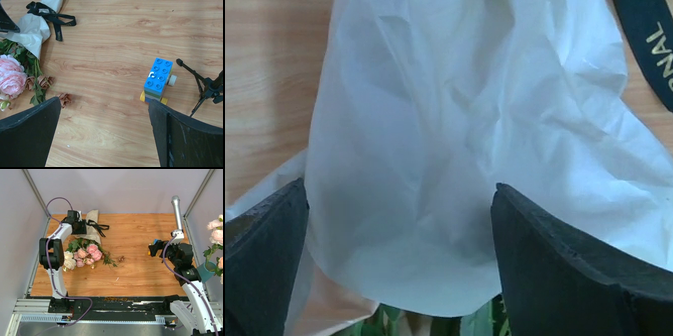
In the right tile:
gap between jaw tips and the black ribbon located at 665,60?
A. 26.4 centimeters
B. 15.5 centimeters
B
